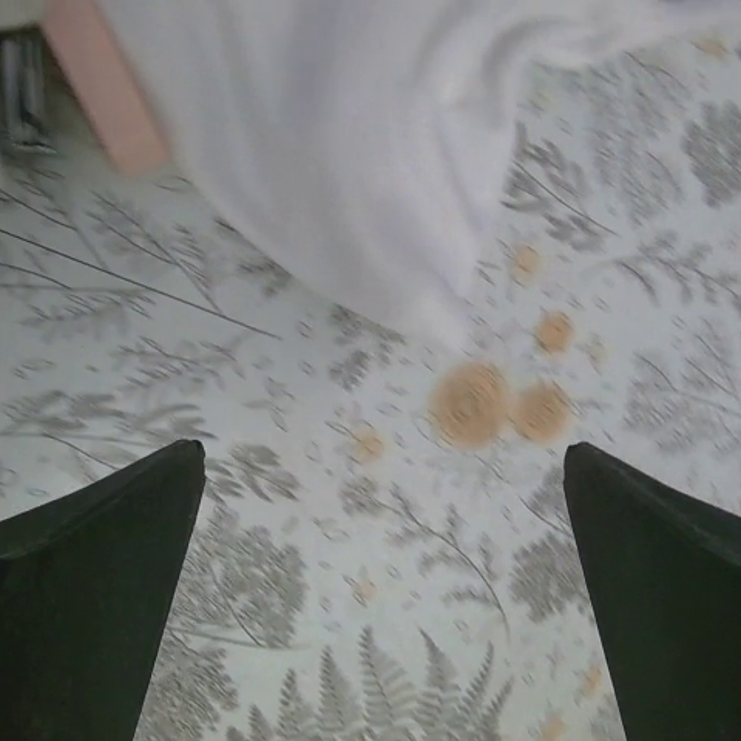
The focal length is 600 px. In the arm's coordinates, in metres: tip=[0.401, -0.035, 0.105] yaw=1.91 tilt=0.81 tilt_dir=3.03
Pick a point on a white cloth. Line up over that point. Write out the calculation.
White cloth: pixel (363, 139)
Where the gripper would land: (281, 389)
Offset right in the image ≈ 0.025 m
Offset up in the image ≈ 0.091 m
Image right, in the arm's axes = (cos(yaw), sin(yaw)) = (cos(1.91), sin(1.91)) = (-0.333, 0.943)
Image up, in the arm's axes = (-sin(yaw), cos(yaw)) = (-0.943, -0.333)
Move = offset right · image right + offset up · image up = 0.025 · (-0.333, 0.943) + 0.091 · (-0.943, -0.333) = (-0.094, -0.007) m
Target = tip + move = (0.401, -0.035) + (-0.094, -0.007) = (0.307, -0.042) m
Distance to move = √((-0.094)² + (-0.007)²) = 0.094 m
Lined up already (within 0.02 m)? 0.094 ≥ 0.02, so no
